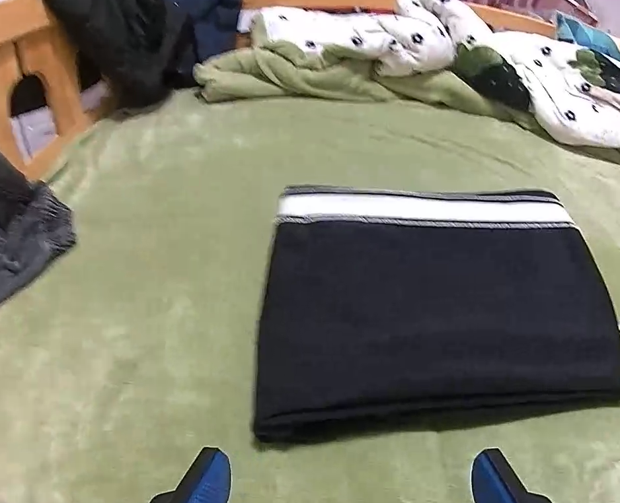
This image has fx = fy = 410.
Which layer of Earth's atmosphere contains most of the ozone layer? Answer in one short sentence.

Most of the ozone layer is in the stratosphere.

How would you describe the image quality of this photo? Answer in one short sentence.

The scene is brightly lit, but the picture is a little soft and lacks fine detail.

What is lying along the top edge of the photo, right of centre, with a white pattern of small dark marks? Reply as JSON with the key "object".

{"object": "crumpled blanket"}

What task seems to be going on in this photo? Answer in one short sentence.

A piece of cloth or clothing is being folded on a bed.

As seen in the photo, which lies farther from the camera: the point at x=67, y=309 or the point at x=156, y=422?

point at x=67, y=309

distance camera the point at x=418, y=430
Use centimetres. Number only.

27.1

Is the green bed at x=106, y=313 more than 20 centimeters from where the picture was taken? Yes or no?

Yes.

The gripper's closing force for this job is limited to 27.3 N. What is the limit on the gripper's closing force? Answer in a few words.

27.3 N

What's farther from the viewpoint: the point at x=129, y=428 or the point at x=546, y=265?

point at x=546, y=265

